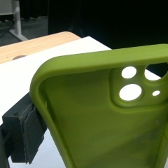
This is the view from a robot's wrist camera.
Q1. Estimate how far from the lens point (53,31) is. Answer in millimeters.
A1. 1552 millimeters

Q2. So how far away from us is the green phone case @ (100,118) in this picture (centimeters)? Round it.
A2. 8 centimeters

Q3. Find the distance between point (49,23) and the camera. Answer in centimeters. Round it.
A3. 149 centimeters

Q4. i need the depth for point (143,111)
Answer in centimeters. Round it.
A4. 8 centimeters

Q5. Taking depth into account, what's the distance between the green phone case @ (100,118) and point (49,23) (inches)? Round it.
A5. 62 inches

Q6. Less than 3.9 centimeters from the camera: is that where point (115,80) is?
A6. no

